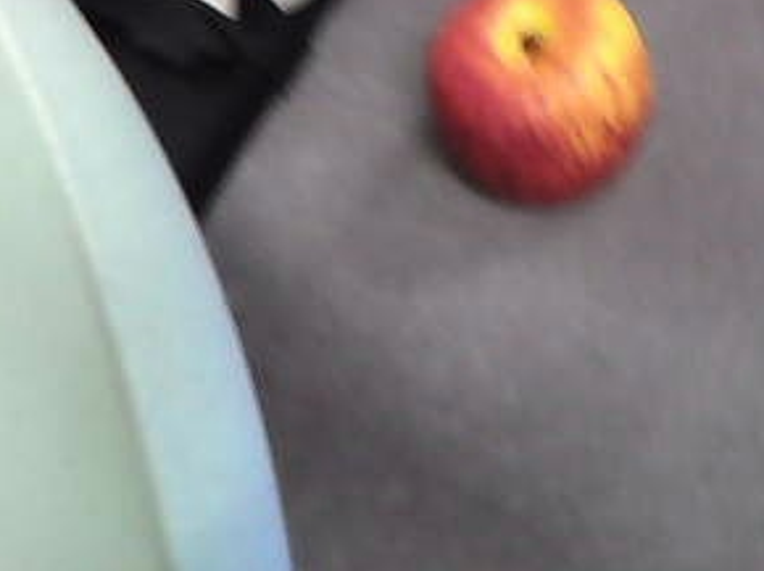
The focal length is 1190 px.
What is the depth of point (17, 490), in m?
0.18
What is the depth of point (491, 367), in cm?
42.1
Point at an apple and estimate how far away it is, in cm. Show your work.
Pixel: (544, 98)
Opposite edges: (441, 134), (641, 34)
Apparent size = sqrt((641 - 441)^2 + (134 - 34)^2) = 224 px
Physical size ≈ 7.2 cm
Depth = focal length * physical size / apparent size = 1190 * 7.2 / 224 = 38.2 cm
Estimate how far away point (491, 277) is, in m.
0.44
